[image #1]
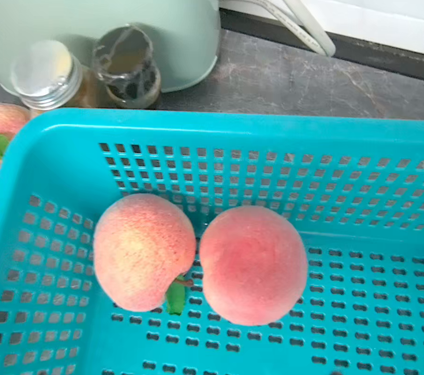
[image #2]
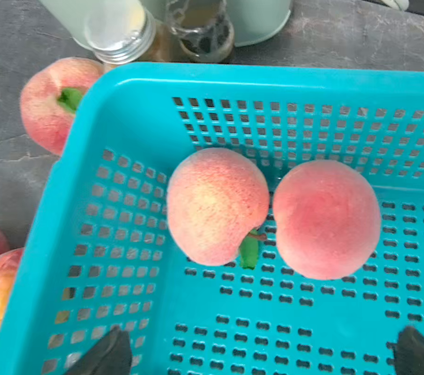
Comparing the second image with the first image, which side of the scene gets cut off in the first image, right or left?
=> Left
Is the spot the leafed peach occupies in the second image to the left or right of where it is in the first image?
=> Right
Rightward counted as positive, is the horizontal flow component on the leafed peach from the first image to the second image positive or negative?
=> Positive
